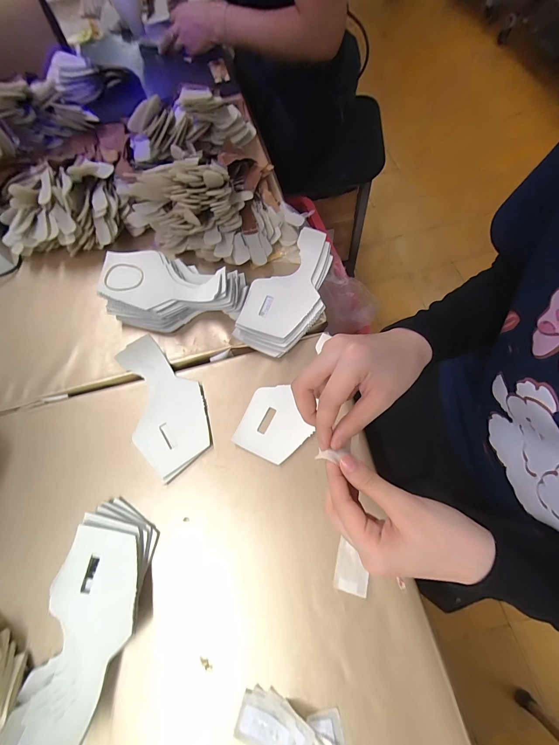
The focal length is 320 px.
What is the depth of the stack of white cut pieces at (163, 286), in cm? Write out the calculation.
Edges: (99, 277), (241, 310)
Actual size: about 21.0 cm
Apparent size = sqrt((241 - 99)^2 + (310 - 277)^2) = 146 px
Depth = focal length * actual size / apparent size = 320 * 21.0 / 146 = 46.0 cm
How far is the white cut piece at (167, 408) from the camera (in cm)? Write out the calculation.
Edges: (149, 334), (176, 477)
Actual size: about 18.9 cm
Apparent size = sqrt((176 - 149)^2 + (477 - 334)^2) = 146 px
Depth = focal length * actual size / apparent size = 320 * 18.9 / 146 = 41.4 cm
